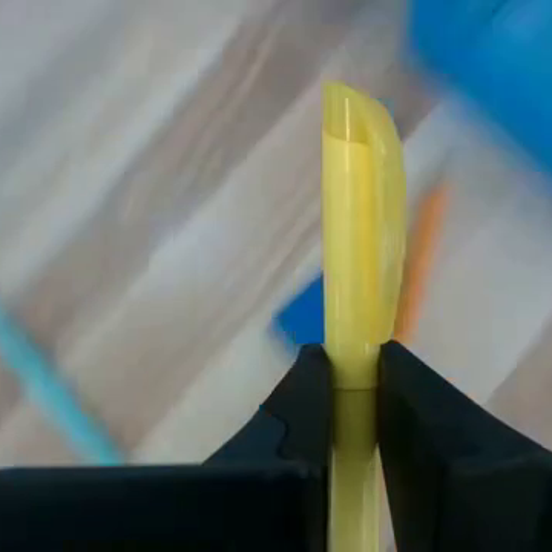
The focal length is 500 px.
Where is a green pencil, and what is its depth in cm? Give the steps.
Location: (43, 390)
Edges: (31, 399), (61, 375)
Apparent size = sqrt((61 - 31)^2 + (399 - 375)^2) = 38 px
Physical size: about 1.4 cm
Depth = focal length * physical size / apparent size = 500 * 1.4 / 38 = 18.4 cm
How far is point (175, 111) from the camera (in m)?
0.20
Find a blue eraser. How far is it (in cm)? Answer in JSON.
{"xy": [296, 313], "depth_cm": 18.8}
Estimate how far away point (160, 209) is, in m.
0.19
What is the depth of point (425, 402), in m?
0.08
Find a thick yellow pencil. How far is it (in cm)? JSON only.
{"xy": [359, 230], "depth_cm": 9.2}
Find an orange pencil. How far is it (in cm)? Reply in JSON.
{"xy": [420, 264], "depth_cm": 19.4}
